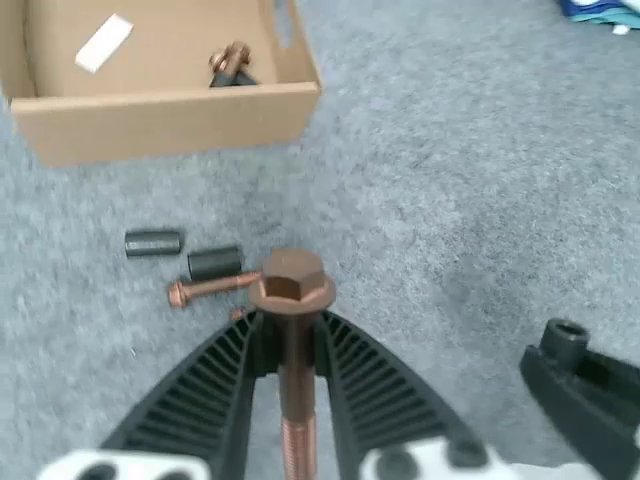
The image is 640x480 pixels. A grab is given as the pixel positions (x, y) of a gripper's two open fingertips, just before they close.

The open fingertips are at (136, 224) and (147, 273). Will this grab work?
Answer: Yes

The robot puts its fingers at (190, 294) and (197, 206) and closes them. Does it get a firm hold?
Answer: No

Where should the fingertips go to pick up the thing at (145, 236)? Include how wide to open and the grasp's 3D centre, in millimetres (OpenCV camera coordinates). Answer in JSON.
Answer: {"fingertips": [[153, 220], [155, 274]], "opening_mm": 39, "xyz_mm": [-112, 4, 308]}

